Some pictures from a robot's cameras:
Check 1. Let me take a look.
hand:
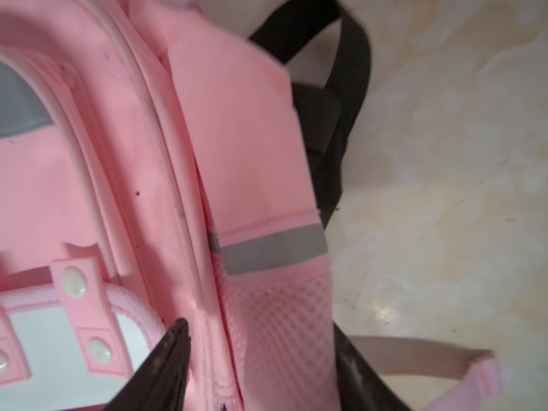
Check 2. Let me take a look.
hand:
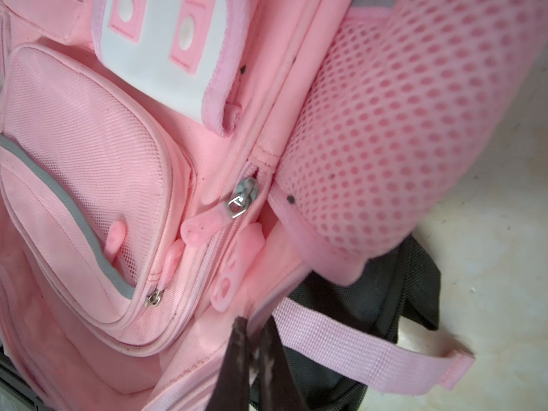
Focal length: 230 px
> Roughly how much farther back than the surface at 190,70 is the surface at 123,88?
Approximately 3.4cm.
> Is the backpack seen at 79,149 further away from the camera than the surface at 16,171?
No
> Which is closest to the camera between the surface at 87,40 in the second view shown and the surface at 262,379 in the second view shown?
It's the surface at 262,379 in the second view shown.
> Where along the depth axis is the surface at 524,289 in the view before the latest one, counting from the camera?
15.5cm from the camera.
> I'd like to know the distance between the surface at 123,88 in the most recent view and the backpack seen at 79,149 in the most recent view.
Estimated: 5.4cm.
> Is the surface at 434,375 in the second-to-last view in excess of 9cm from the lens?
Yes
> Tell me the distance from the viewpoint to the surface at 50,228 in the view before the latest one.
It's about 9.8cm away.
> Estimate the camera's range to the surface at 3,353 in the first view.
About 11.0cm from the camera.
